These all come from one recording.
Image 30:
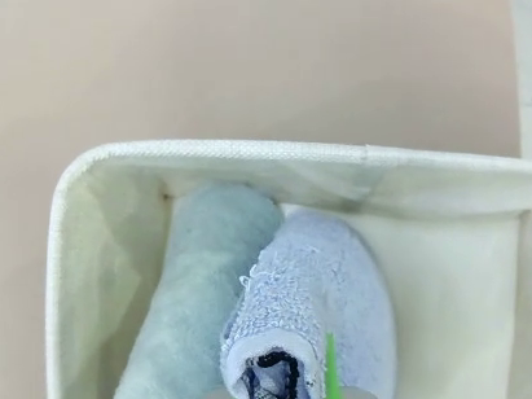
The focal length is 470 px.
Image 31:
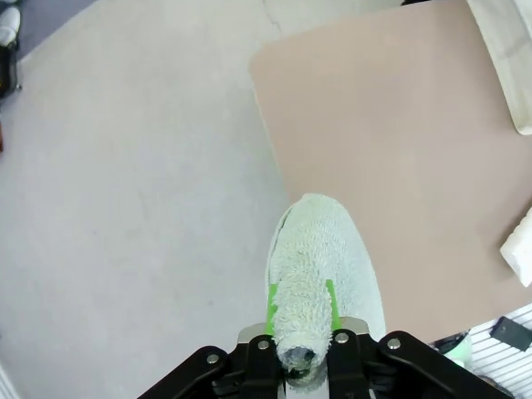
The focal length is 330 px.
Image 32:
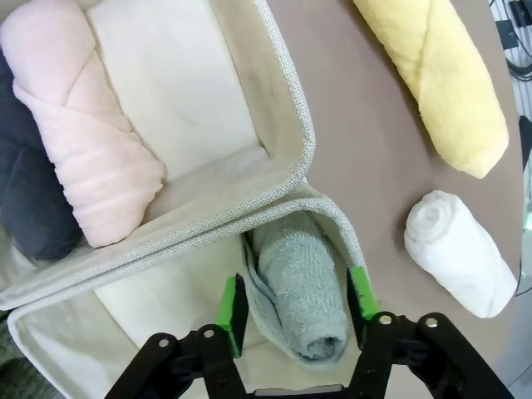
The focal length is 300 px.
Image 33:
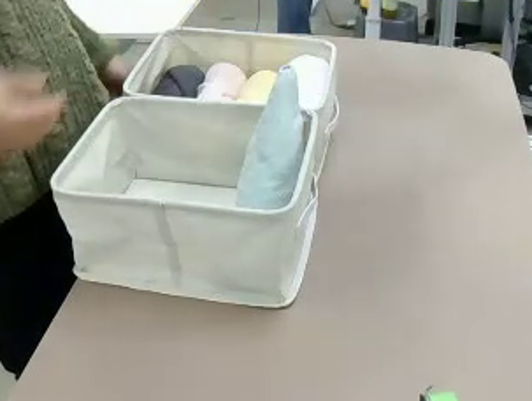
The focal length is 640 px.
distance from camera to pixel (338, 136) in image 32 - 305 millimetres
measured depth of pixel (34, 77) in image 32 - 153 millimetres
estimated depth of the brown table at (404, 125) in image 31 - 520 millimetres
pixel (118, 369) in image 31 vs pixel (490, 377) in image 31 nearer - pixel (490, 377) in image 31
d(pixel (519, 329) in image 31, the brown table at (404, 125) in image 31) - 591 millimetres
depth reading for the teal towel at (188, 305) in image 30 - 236 millimetres
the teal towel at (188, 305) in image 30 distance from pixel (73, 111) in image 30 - 210 millimetres
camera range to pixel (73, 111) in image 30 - 357 millimetres
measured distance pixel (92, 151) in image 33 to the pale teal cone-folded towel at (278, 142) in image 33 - 225 millimetres
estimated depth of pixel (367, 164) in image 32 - 321 millimetres
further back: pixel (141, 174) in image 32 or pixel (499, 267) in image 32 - pixel (499, 267) in image 32
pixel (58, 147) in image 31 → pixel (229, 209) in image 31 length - 982 millimetres
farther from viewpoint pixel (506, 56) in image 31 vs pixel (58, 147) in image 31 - pixel (58, 147) in image 31
